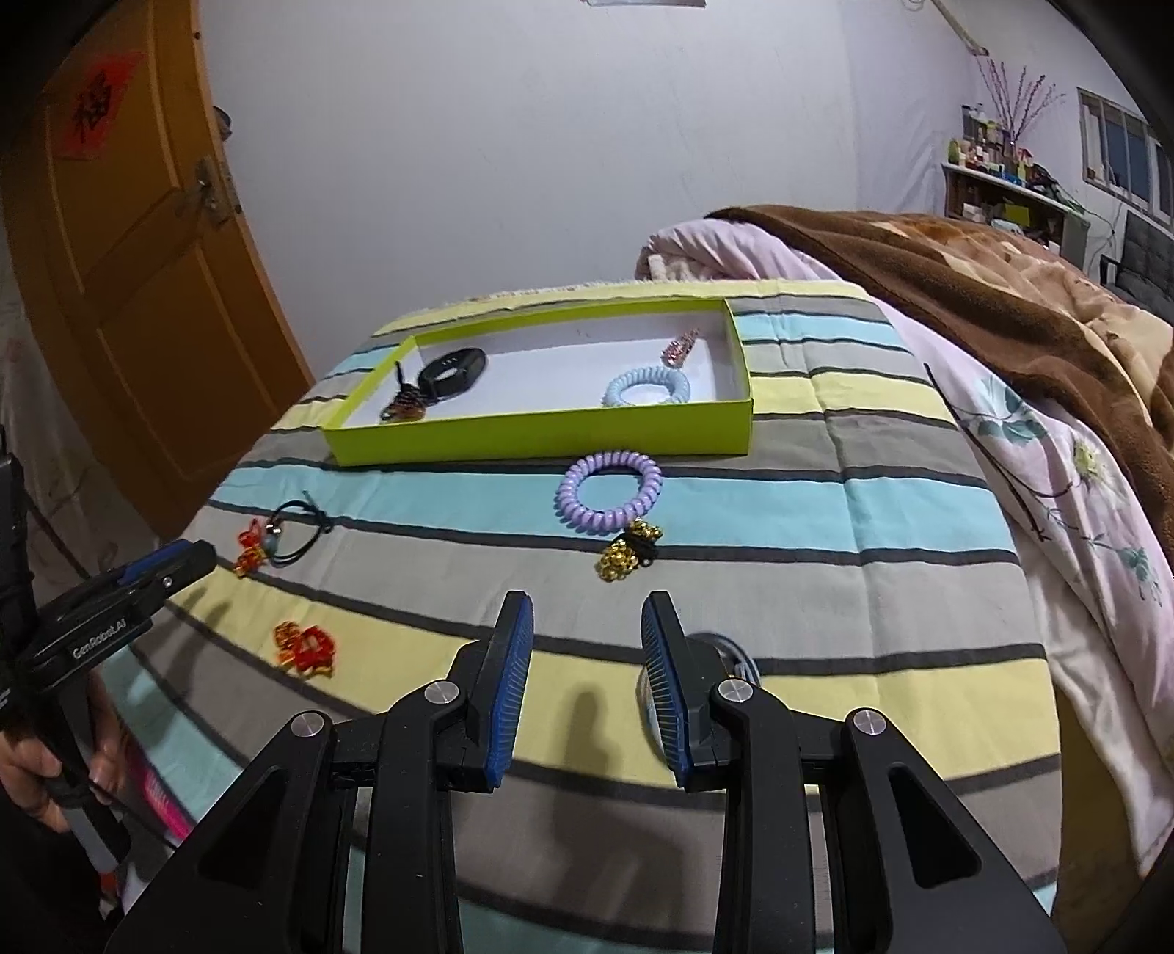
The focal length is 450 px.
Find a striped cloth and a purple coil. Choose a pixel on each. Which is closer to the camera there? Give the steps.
Striped cloth: pixel (853, 551), depth ≈ 17.0 cm
Purple coil: pixel (593, 521), depth ≈ 20.7 cm
Depths: 17.0 < 20.7
Closer to the camera: striped cloth
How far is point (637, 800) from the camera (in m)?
0.121
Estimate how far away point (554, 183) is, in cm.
107.8
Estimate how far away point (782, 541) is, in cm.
18.4
